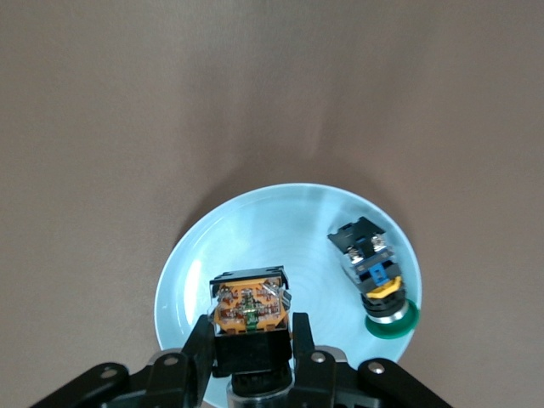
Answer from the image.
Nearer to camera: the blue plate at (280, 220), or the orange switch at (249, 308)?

The orange switch

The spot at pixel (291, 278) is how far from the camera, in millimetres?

240 millimetres

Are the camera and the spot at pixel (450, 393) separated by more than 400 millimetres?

No

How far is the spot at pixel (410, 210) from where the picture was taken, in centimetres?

23.8 centimetres

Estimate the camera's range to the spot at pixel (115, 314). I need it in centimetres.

23.6 centimetres

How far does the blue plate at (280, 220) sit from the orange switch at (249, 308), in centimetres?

8.2 centimetres

